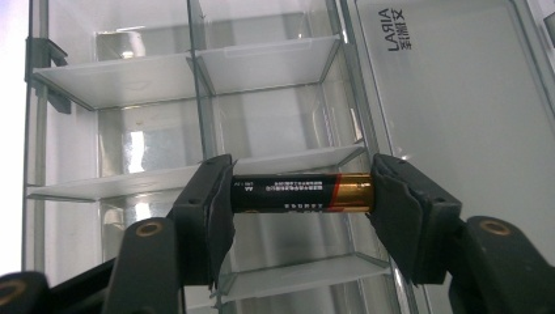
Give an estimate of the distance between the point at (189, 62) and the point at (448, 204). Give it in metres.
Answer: 0.107 metres
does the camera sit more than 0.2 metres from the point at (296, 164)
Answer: No
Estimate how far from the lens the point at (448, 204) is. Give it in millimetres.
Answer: 63 millimetres
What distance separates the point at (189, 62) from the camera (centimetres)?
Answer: 12.0 centimetres
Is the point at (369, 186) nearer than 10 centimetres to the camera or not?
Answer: Yes
